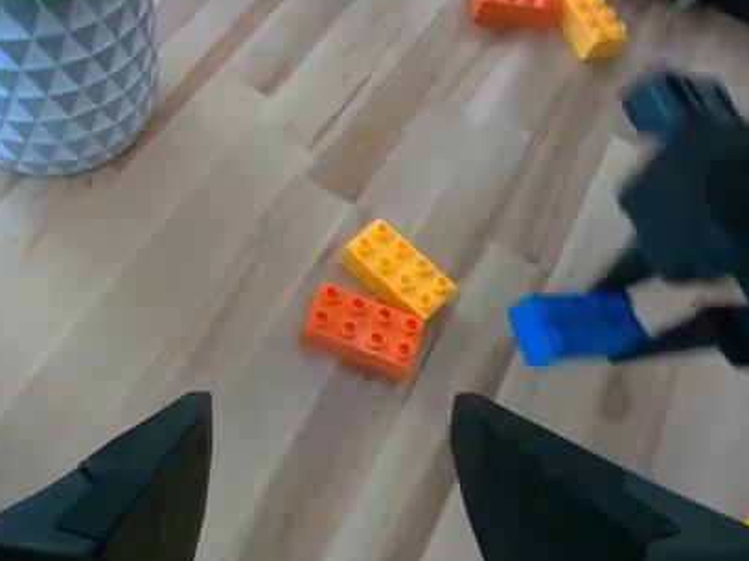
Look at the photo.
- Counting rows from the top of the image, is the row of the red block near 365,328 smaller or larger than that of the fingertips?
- The row number is smaller for the red block near 365,328.
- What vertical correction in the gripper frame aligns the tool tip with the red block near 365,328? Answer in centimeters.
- For the arm to point straight at the red block near 365,328, its up/down shift in the gripper's frame is 6.2 centimeters down.
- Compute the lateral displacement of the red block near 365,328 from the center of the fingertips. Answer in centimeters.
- The side offset from the fingertips to the red block near 365,328 works out to 3.2 centimeters to the right.
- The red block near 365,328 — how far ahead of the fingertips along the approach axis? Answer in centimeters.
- The approach-axis offset between the TCP and the red block near 365,328 is 21.3 centimeters.
